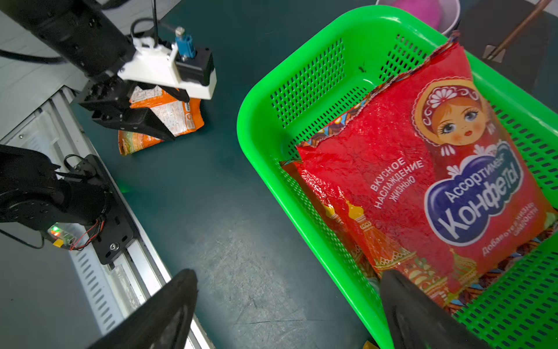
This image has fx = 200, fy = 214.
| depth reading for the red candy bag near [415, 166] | 208 mm. |
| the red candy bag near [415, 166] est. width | 191 mm. |
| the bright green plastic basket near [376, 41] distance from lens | 288 mm. |
